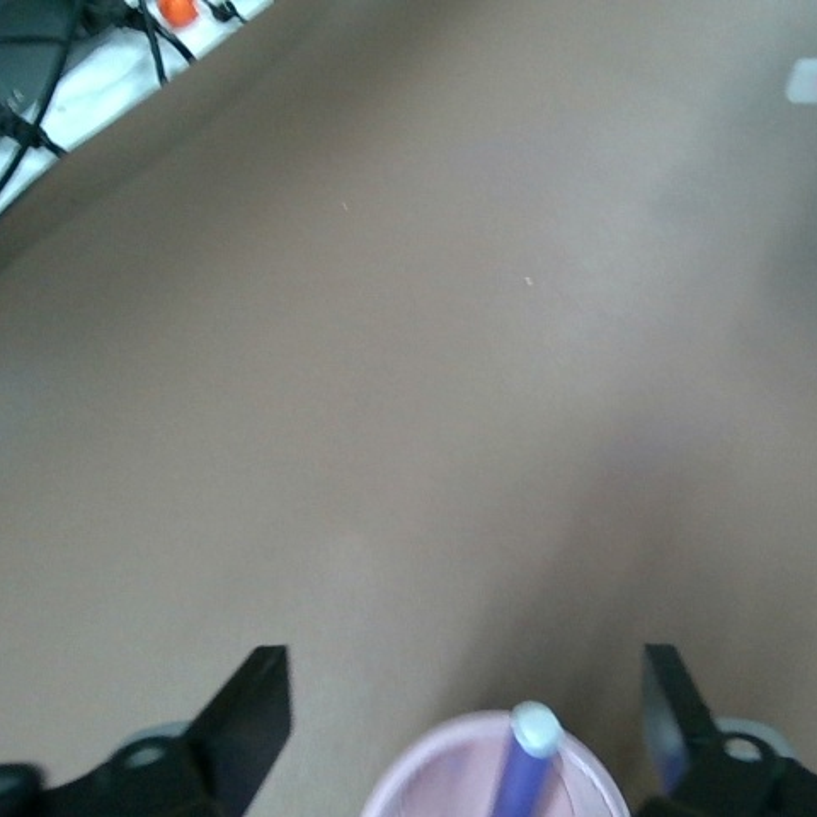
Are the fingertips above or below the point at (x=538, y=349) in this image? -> Below.
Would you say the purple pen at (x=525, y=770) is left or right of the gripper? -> Right.
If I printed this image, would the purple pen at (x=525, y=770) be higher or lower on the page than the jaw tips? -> Lower.
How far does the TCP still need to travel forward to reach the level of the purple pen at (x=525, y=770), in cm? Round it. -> Approx. 3 cm.
